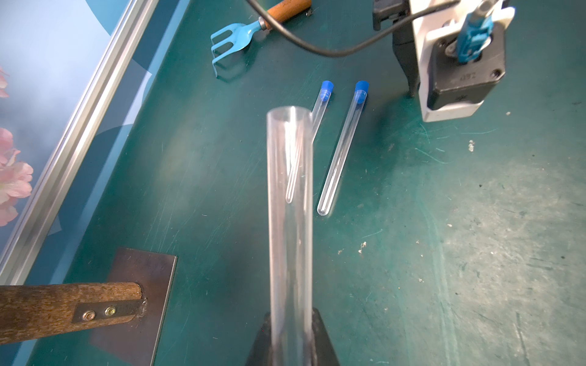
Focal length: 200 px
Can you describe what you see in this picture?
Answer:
A clear open tube stands up in front of a dark gripper above a scuffed green table, with two capped tubes, a small fork tool, a wooden-handled metal tool and part of a white and black device around it.
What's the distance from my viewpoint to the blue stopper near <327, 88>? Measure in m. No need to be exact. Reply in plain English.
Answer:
The blue stopper near <327, 88> sits 0.26 metres from the camera.
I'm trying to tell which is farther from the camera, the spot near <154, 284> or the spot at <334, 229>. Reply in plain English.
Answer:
Of the two, the spot near <154, 284> and the spot at <334, 229>, the farther is the spot near <154, 284>.
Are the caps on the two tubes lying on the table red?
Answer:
No, they're blue.
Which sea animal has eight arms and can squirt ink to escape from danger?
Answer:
The octopus has eight arms and can squirt ink to escape.
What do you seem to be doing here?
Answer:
I seem to be holding a clear tube upright over the table, perhaps to move or place it.
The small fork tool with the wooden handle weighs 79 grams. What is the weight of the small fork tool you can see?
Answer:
79 grams
